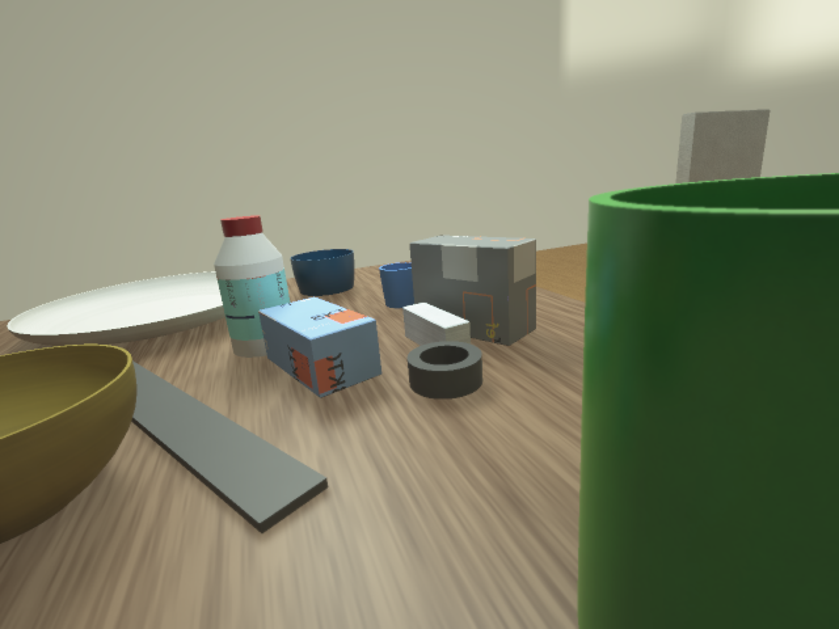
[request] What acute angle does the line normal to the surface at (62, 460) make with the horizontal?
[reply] 17°
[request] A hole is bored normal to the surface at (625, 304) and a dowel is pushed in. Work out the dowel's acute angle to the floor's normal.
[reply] 90°
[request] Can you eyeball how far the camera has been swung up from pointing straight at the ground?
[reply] 72°
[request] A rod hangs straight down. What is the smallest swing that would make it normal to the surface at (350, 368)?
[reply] 90°
